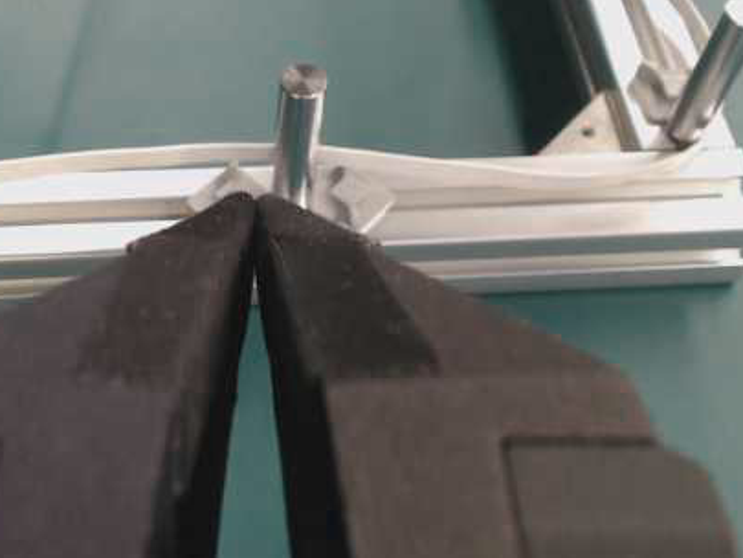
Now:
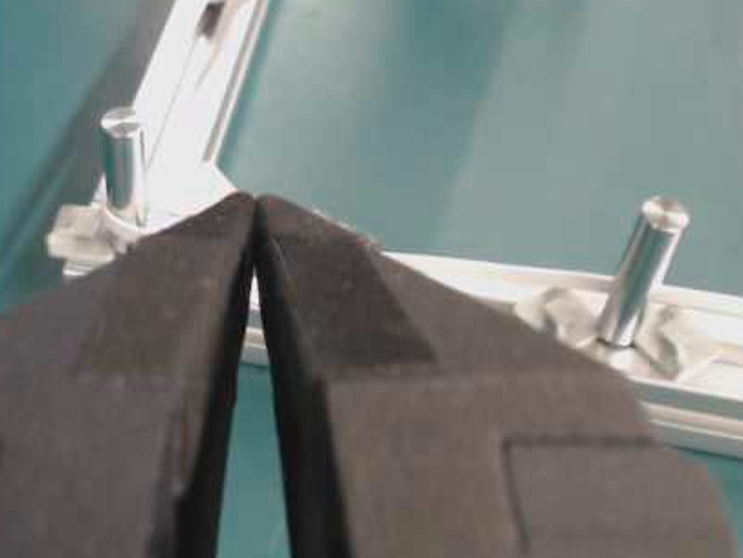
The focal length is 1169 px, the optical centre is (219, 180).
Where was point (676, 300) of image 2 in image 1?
[338, 160]
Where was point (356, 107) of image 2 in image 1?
[9, 19]
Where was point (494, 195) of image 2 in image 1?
[164, 84]
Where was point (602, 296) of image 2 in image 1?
[268, 169]
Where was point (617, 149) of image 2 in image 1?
[281, 10]
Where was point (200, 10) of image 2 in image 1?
out of view
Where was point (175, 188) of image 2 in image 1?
out of view
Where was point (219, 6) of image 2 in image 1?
out of view
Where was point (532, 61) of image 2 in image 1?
out of view
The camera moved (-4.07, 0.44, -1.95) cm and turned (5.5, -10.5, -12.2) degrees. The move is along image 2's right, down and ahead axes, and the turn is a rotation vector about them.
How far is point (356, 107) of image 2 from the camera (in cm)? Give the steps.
Same point in image 1: (9, 19)
Lens distortion: small
With the camera's turn undone = (9, 19) rotated by (-5.5, 10.5, 12.2) degrees = (251, 116)
Parallax in x = 251 − 356 = -105 px
Pixels from centre = 251 − 219 = 32 px
Depth = (focal length × move right − pixels from centre × move ahead) / parallax = (1169 × (-4.07) − 32 × (-1.95)) / (-105) = (-4757.83 − (-62.4)) / (-105) = -4695.43 / (-105) = 44.7 cm
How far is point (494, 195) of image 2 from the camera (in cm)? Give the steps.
Same point in image 1: (164, 84)
Lens distortion: small
With the camera's turn undone = (164, 84) rotated by (-5.5, 10.5, 12.2) degrees = (387, 209)
Parallax in x = 387 − 494 = -107 px
Pixels from centre = 387 − 219 = 168 px
Depth = (focal length × move right − pixels from centre × move ahead) / parallax = (1169 × (-4.07) − 168 × (-1.95)) / (-107) = (-4757.83 − (-327.6)) / (-107) = -4430.23 / (-107) = 41.4 cm
